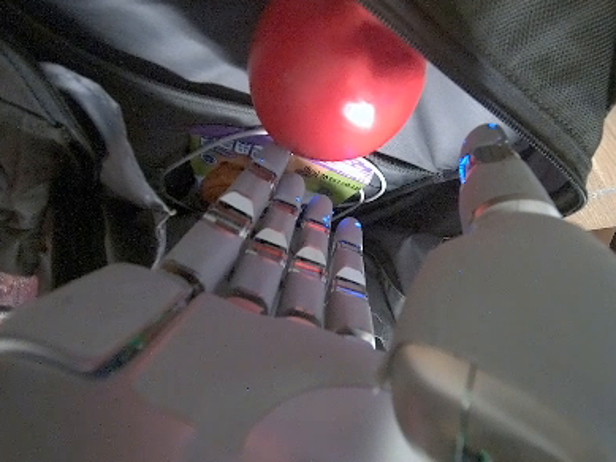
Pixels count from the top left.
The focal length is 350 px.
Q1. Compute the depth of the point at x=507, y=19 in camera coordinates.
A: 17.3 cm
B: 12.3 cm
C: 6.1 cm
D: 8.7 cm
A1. B

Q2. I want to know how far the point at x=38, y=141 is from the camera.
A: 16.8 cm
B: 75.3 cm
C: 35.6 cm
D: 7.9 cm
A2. A

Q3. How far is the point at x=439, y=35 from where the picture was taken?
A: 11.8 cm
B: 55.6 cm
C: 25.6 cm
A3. A

